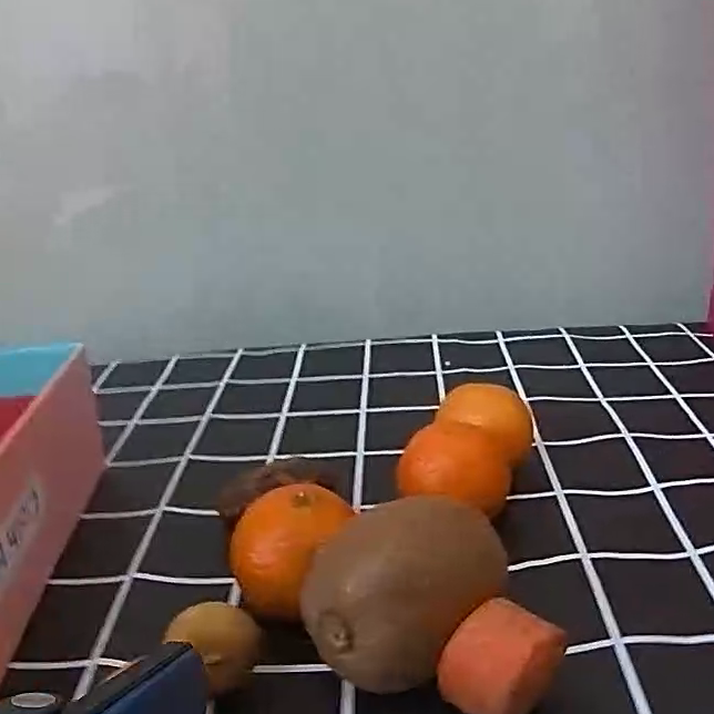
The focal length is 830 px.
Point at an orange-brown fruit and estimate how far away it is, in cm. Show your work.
Position in the image: (449, 459)
Endpoints: (404, 452), (510, 478)
Size in the image = √((510 − 404)² + (478 − 452)²) = 109 px
Physical size ≈ 3.9 cm
Depth = focal length × physical size ÷ size in the image = 830 × 3.9 ÷ 109 = 29.7 cm
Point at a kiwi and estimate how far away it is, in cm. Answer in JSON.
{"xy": [394, 584], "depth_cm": 20.4}
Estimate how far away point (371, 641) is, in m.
0.201
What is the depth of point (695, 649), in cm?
23.6
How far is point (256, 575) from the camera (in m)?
0.239
